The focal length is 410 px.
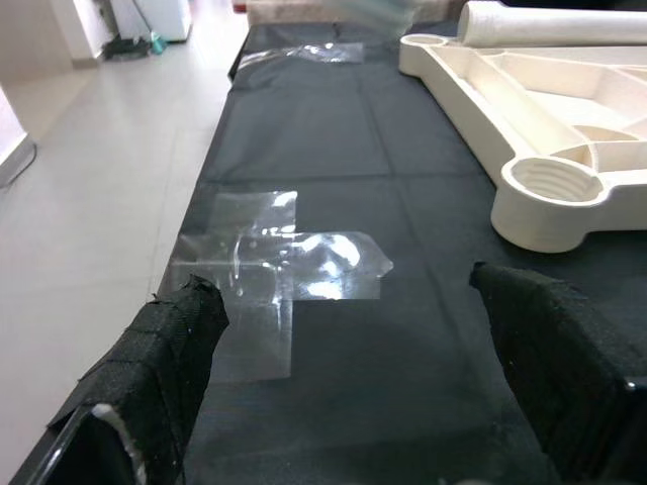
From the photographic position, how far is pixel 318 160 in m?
0.335

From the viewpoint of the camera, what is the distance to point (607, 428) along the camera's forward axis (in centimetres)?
6.1

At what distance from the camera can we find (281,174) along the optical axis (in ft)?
1.041

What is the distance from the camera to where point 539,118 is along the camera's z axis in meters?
0.321

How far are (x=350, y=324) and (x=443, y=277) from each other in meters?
0.061

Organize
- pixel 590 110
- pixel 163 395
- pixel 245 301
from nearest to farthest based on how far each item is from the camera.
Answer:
pixel 163 395, pixel 245 301, pixel 590 110

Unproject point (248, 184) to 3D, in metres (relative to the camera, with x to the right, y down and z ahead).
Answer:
(-0.059, -0.044, 0.308)

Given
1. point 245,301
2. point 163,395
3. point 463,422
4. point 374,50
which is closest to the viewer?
point 163,395

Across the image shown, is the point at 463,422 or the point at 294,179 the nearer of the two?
the point at 463,422

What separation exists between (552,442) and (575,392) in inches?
0.48

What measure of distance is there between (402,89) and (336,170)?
0.660ft

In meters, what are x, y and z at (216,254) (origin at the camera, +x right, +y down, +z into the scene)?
(-0.066, 0.006, 0.245)

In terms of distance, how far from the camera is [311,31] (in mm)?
704

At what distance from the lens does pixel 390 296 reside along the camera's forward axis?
0.216m

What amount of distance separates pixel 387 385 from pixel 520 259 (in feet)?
0.386

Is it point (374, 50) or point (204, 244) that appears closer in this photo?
point (204, 244)

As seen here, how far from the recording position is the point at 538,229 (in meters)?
0.229

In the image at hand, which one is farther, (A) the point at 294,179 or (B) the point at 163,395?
(A) the point at 294,179

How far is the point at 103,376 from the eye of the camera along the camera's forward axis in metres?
0.063

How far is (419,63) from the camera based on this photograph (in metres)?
0.493

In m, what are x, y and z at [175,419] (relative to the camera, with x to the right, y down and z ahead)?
(-0.027, 0.031, 0.073)

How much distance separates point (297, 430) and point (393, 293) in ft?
0.287

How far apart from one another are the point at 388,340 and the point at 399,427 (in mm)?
43
